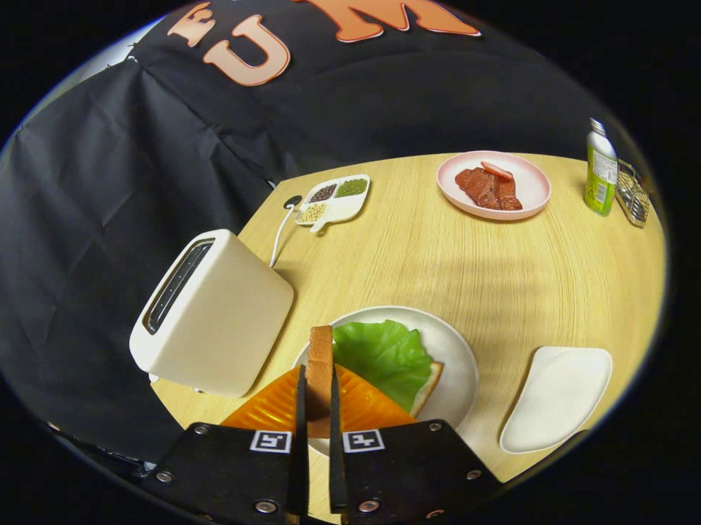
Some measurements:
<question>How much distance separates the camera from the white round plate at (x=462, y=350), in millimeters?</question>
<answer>about 188 mm</answer>
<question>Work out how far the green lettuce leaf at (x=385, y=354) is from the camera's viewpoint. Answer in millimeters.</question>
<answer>about 216 mm</answer>
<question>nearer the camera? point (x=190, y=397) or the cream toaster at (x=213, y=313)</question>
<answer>the cream toaster at (x=213, y=313)</answer>
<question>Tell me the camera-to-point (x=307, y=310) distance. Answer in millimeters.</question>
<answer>about 334 mm</answer>
